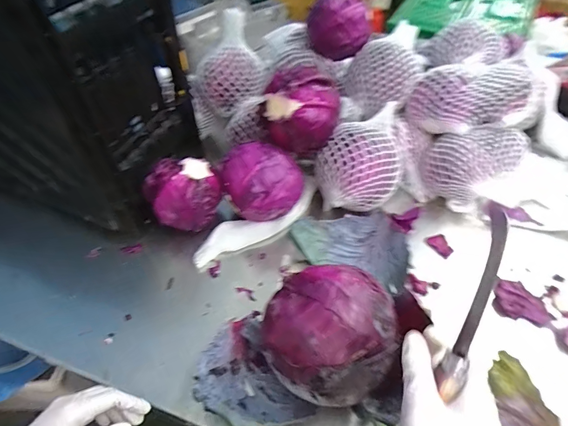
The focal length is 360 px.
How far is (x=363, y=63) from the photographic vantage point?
606 millimetres

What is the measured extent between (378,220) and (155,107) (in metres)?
0.40

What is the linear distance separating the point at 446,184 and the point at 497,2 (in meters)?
1.12

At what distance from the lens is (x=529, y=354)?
1.504 ft

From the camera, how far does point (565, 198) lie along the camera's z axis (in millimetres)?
633

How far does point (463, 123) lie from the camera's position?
0.58 metres

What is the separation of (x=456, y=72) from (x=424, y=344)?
1.560 ft

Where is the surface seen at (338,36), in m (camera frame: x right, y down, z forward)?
(0.095, -0.306, 0.614)

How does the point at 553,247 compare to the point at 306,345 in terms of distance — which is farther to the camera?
the point at 553,247

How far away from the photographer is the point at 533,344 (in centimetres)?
46.5

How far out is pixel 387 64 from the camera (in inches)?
23.23

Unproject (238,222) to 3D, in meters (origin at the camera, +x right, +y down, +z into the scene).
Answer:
(-0.075, 0.016, 0.585)

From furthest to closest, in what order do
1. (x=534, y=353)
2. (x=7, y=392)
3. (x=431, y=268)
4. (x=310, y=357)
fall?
1. (x=7, y=392)
2. (x=431, y=268)
3. (x=534, y=353)
4. (x=310, y=357)

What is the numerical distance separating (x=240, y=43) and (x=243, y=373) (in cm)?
56.0

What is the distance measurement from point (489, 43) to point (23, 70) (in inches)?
28.80

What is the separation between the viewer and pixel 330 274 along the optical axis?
36.3cm

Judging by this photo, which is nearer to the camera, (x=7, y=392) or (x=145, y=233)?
(x=145, y=233)

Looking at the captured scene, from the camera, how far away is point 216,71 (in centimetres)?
65.4

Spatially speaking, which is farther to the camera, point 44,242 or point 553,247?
point 44,242

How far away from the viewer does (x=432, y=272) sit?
54.1 cm

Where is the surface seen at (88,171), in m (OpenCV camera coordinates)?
(-0.291, -0.061, 0.529)

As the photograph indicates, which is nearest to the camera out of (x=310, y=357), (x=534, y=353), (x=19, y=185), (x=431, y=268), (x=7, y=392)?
(x=310, y=357)

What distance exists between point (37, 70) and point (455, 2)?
1.50 m
